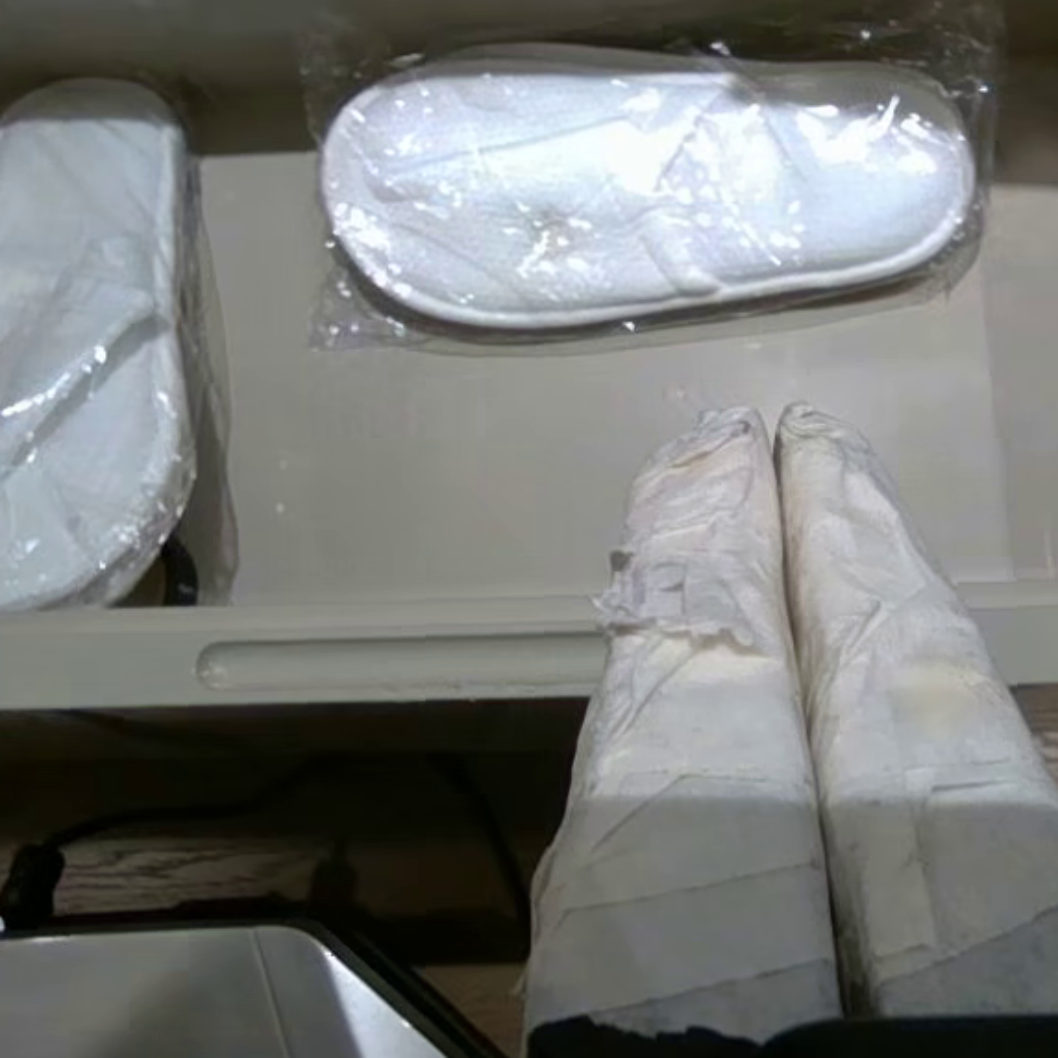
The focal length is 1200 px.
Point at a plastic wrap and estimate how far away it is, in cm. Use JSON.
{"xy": [592, 182], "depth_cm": 50.6}
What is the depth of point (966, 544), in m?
0.501
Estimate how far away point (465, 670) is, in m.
0.303
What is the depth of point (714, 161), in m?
0.504
